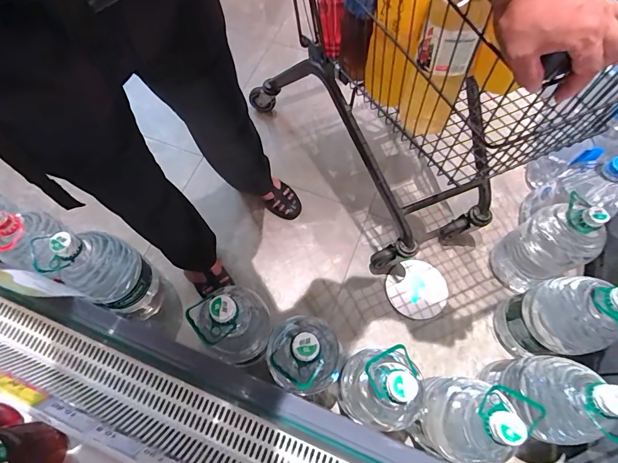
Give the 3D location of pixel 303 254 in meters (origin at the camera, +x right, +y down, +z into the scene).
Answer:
(-0.019, 0.070, 1.093)

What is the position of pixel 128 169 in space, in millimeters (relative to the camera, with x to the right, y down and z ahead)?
(-312, -107, 604)

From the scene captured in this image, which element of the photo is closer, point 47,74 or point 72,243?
point 47,74

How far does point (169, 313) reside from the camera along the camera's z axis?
38.96 inches

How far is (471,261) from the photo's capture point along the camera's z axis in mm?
1058

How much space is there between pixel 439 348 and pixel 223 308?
0.603m

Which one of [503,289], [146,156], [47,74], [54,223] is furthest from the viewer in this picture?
[503,289]

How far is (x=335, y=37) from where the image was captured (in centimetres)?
76.1

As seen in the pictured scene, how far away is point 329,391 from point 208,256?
478 millimetres

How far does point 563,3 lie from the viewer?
0.361m

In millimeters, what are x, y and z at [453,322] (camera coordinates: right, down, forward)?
(386, 246, 1001)

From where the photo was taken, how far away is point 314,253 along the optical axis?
109.3 cm

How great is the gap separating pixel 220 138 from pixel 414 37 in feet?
1.603

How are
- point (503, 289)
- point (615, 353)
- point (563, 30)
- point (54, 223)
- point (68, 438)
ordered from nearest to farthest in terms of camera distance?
1. point (563, 30)
2. point (68, 438)
3. point (615, 353)
4. point (54, 223)
5. point (503, 289)

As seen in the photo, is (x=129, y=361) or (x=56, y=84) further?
(x=129, y=361)

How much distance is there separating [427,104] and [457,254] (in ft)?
1.920

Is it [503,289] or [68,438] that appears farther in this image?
[503,289]

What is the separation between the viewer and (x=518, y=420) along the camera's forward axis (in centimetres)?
60.7

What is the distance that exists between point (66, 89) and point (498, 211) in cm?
112.8

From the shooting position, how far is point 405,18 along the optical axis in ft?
1.827

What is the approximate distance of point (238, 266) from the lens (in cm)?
107.8

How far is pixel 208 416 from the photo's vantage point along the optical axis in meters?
0.641

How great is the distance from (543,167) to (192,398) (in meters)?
1.116
